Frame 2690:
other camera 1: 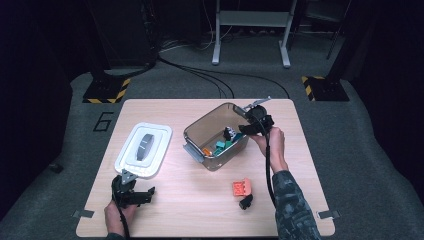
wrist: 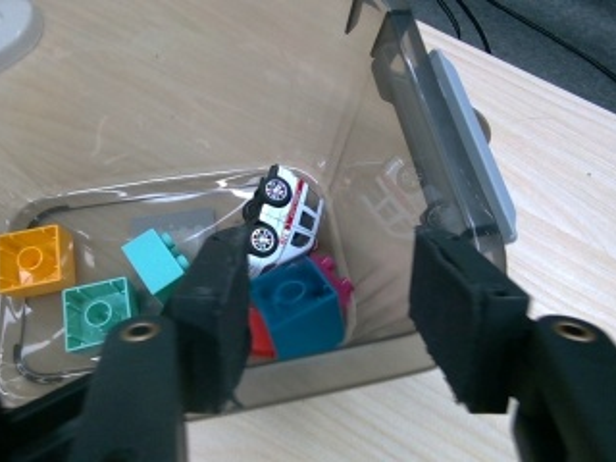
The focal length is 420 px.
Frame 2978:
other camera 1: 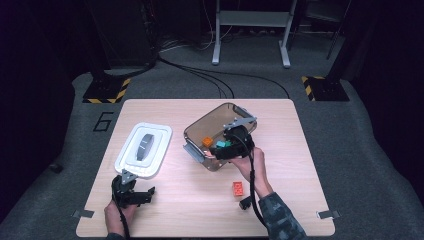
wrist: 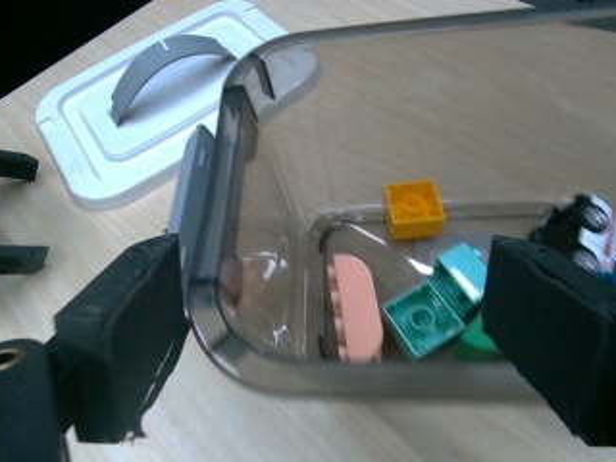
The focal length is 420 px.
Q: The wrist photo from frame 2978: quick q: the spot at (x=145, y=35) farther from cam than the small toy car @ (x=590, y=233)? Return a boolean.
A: True
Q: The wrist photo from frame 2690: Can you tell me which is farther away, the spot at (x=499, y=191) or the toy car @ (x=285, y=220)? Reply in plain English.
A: The toy car @ (x=285, y=220) is the farther one.
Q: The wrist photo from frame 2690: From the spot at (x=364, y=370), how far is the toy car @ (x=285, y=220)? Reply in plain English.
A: About 11.9 cm apart.
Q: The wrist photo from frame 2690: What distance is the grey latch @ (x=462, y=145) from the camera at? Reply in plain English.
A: The depth is 14.3 cm.
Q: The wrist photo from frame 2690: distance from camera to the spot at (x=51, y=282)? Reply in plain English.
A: 21.2 cm or so.
